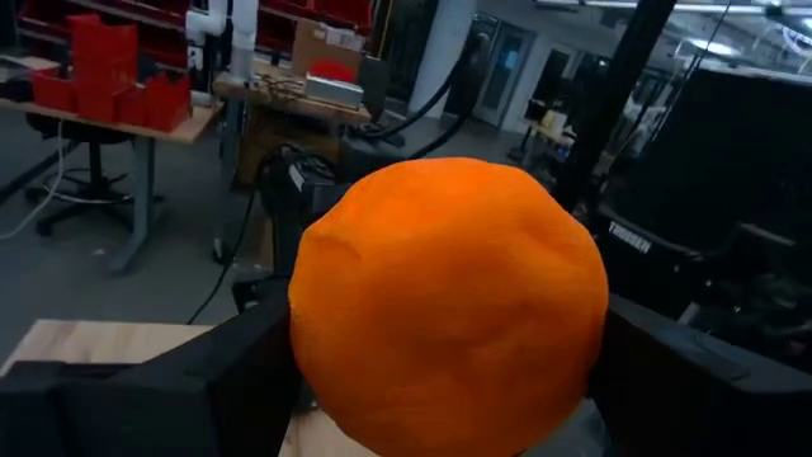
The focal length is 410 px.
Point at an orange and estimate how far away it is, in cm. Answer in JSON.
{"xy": [449, 293], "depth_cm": 7.7}
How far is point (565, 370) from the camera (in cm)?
8.4
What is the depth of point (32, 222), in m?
2.096
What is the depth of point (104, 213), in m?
2.316
